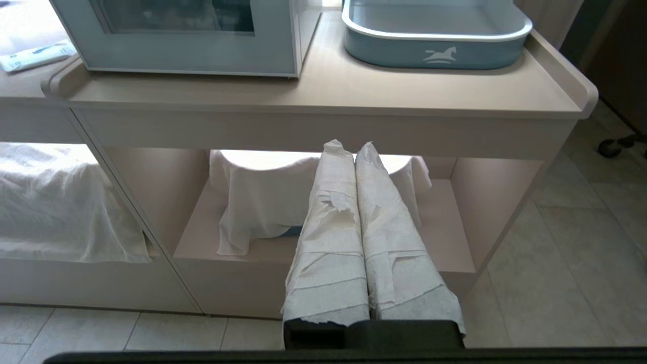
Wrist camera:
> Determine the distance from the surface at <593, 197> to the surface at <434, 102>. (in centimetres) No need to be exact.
Measured in 3D, the distance from the surface at <593, 197> to the surface at <434, 102> is 151cm.
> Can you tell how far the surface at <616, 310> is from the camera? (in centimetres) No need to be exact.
In camera coordinates, the surface at <616, 310> has a depth of 120cm.
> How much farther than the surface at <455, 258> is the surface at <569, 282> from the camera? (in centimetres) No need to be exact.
The extra depth of the surface at <569, 282> over the surface at <455, 258> is 38cm.
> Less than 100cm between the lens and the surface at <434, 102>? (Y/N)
Y
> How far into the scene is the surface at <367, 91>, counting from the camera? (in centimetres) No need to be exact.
Seen from the camera, the surface at <367, 91> lies at a depth of 54cm.
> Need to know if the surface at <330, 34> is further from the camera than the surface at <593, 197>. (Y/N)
N
